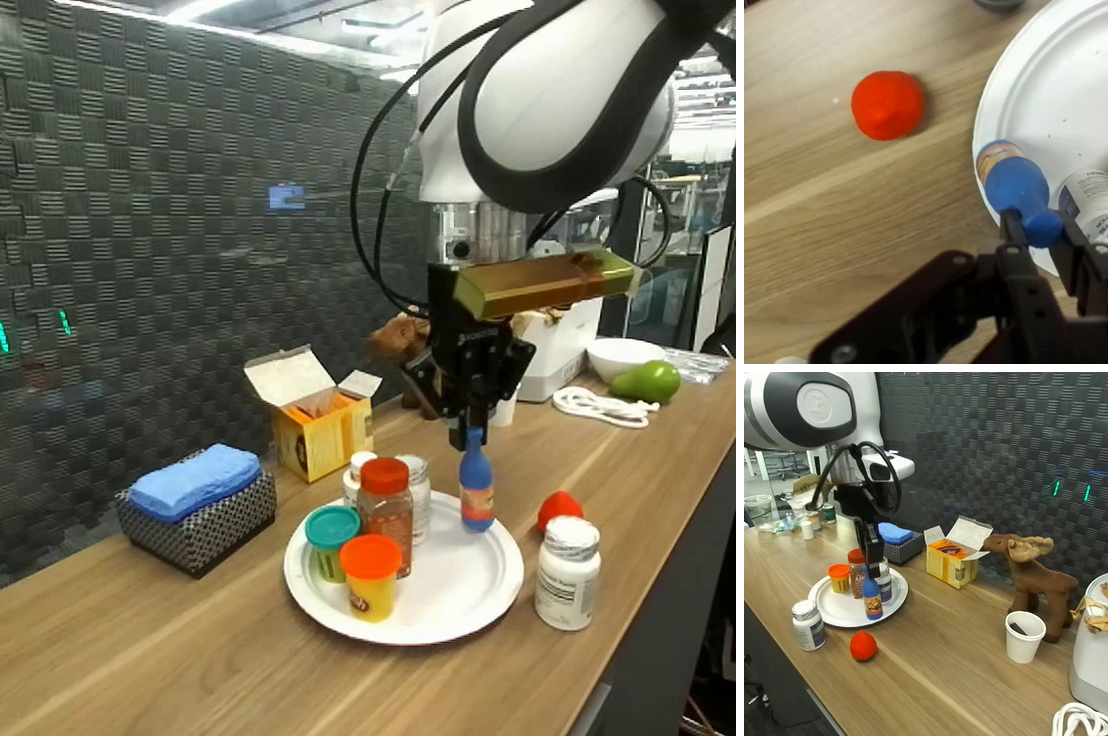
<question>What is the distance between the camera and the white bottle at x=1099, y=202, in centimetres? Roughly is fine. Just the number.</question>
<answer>20</answer>
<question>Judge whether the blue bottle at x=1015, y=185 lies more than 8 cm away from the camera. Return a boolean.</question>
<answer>true</answer>
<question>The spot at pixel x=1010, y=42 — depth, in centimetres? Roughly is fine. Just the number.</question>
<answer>22</answer>
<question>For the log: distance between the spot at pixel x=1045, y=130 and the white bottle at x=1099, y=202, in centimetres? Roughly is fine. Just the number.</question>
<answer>7</answer>
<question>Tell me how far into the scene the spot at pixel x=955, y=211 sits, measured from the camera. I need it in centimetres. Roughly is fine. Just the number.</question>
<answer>28</answer>
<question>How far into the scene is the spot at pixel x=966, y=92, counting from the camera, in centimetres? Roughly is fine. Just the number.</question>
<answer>25</answer>
